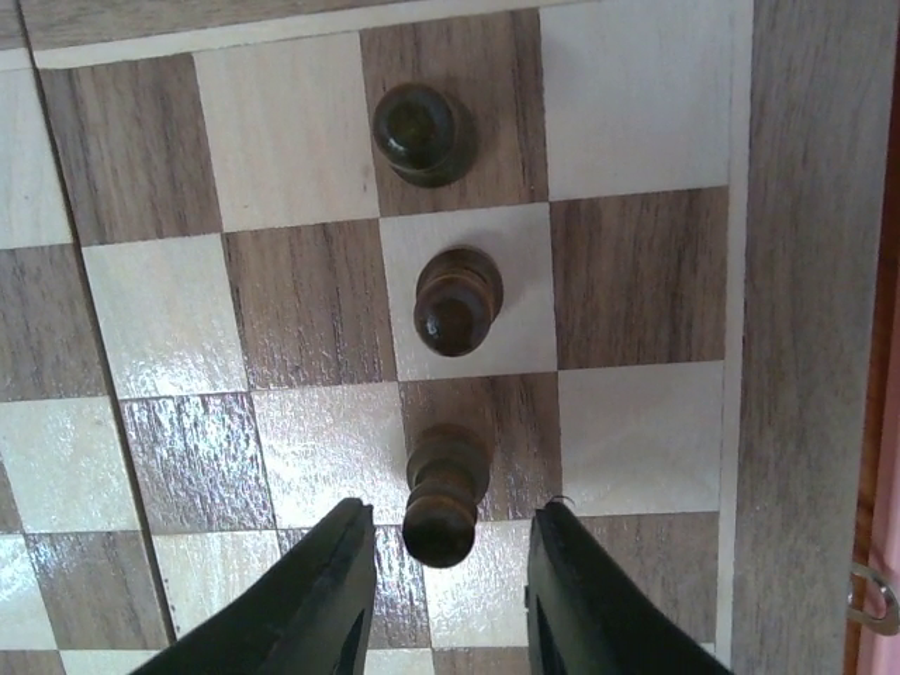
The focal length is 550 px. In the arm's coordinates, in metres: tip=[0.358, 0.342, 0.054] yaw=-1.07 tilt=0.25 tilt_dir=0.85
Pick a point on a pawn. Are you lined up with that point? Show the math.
Pawn: at (460, 284)
Where the gripper would land: (456, 531)
Offset right in the picture ≈ 0.002 m
Offset up in the picture ≈ 0.045 m
Picture right, in the arm's axes = (cos(yaw), sin(yaw)) = (cos(-1.07), sin(-1.07)) = (0.480, -0.877)
Picture up, in the arm's axes = (-sin(yaw), cos(yaw)) = (0.877, 0.480)
Move = offset right * picture right + offset up * picture up = 0.002 * (0.480, -0.877) + 0.045 * (0.877, 0.480) = (0.040, 0.020) m
New position = tip + move = (0.358, 0.342) + (0.040, 0.020) = (0.398, 0.362) m
Distance to move = sqrt(0.040^2 + 0.020^2) = 0.045 m
Lined up (within 0.02 m)? 0.045 >= 0.02, so no
